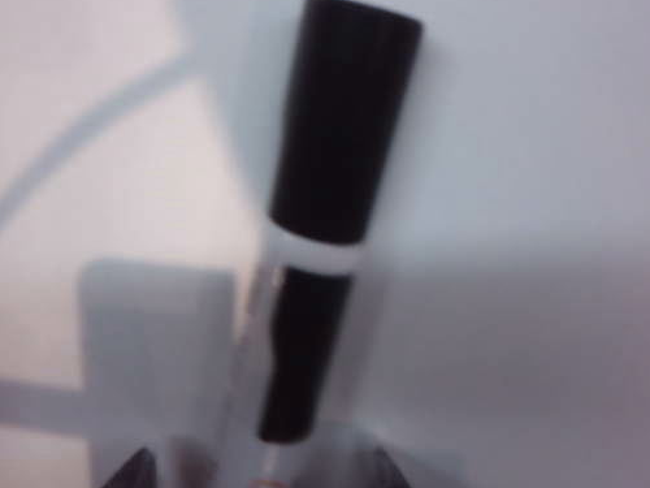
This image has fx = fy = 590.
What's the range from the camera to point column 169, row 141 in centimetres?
The picture puts point column 169, row 141 at a depth of 9.4 centimetres.

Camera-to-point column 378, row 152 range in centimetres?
Measured from the camera, point column 378, row 152 is 7.9 centimetres away.

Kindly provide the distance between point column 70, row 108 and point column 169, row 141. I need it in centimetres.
As the crow flies, point column 70, row 108 to point column 169, row 141 is 1.8 centimetres.

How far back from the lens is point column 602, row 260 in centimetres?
Point column 602, row 260 appears at a camera distance of 8.7 centimetres.

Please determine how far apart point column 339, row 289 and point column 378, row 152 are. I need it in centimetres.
A straight line from point column 339, row 289 to point column 378, row 152 would be 2.1 centimetres long.

